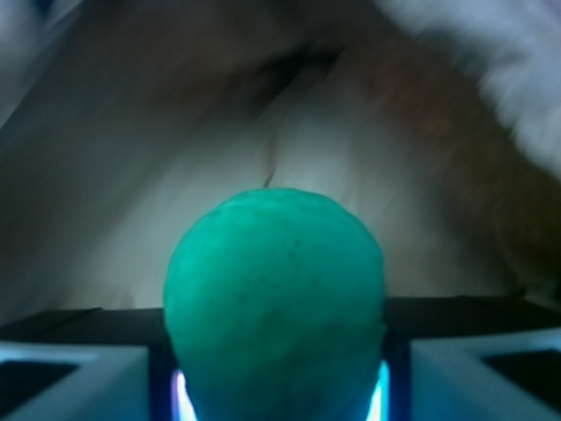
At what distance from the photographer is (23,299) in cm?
14.5

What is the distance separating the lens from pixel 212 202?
0.515 feet

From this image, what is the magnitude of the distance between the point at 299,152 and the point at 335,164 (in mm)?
19

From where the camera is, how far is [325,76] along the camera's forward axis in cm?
14.5

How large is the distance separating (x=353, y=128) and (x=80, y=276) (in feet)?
0.52

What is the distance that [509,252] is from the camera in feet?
0.45

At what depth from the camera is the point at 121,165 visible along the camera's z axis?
0.14 metres

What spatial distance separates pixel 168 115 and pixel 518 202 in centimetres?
16.0

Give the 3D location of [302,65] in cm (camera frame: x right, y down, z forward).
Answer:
(1.0, -6.8, 14.6)

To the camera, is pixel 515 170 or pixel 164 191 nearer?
pixel 515 170

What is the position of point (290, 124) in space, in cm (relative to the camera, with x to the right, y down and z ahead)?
(0.5, -4.3, 15.6)

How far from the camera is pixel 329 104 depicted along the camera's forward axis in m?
0.15

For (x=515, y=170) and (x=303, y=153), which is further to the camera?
(x=303, y=153)

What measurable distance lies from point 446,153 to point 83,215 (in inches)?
6.89

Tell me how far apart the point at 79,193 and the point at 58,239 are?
2.8 cm

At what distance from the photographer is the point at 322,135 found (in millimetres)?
156

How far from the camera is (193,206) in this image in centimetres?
15.7

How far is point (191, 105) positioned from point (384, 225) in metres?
0.11

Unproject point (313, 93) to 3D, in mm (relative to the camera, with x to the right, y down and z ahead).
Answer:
(16, -57, 152)

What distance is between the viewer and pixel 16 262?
0.13 meters
